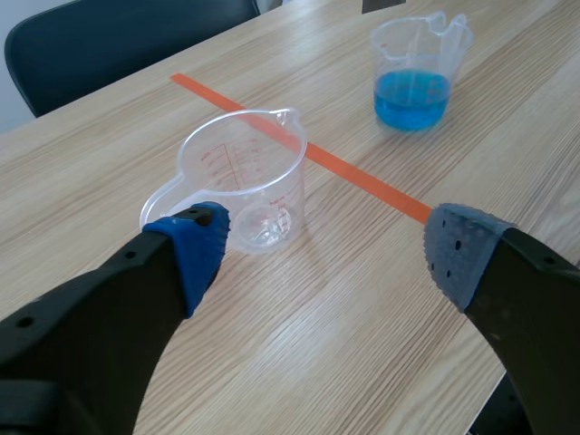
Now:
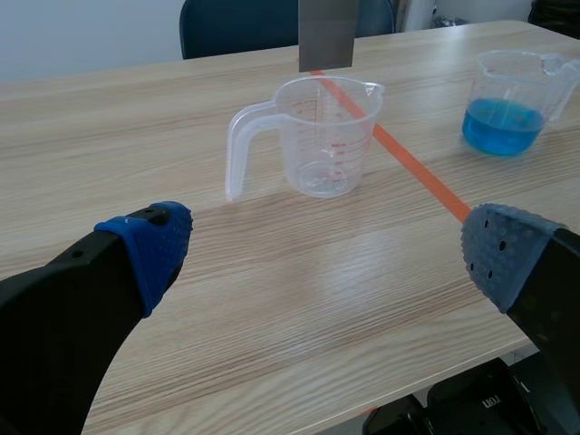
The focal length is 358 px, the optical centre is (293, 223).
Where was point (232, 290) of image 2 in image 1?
[226, 415]
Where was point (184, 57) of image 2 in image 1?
[36, 114]
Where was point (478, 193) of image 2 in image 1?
[421, 180]
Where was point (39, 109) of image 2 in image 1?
out of view
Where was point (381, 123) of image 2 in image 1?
hidden
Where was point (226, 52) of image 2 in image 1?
[82, 90]
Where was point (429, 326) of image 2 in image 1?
[444, 362]
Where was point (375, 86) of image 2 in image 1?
[287, 112]
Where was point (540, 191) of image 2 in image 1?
[473, 157]
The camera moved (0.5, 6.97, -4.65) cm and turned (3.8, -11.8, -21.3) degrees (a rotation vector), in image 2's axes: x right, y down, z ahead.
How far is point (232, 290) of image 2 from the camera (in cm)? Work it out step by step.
In image 1: (226, 415)
Lens distortion: small
With the camera's turn undone = (226, 415) rotated by (-3.8, 11.8, 21.3) degrees = (229, 414)
Disparity in y = 414 - 290 = 124 px
Pixels from centre = 414 - 223 = 191 px
Depth = (focal length * move down - pixels from centre * move ahead) / disparity = (358 * 6.97 - 191 * (-4.65)) / 124 = (2495.26 - (-888.15)) / 124 = 3383.41 / 124 = 27.3 cm
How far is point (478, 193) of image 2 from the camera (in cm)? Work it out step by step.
In image 1: (421, 180)
Lens distortion: small
With the camera's turn undone = (421, 180) rotated by (-3.8, 11.8, 21.3) degrees = (514, 269)
Disparity in y = 269 - 193 = 76 px
Pixels from centre = 269 - 223 = 46 px
Depth = (focal length * move down - pixels from centre * move ahead) / disparity = (358 * 6.97 - 46 * (-4.65)) / 76 = (2495.26 - (-213.9)) / 76 = 2709.16 / 76 = 35.6 cm
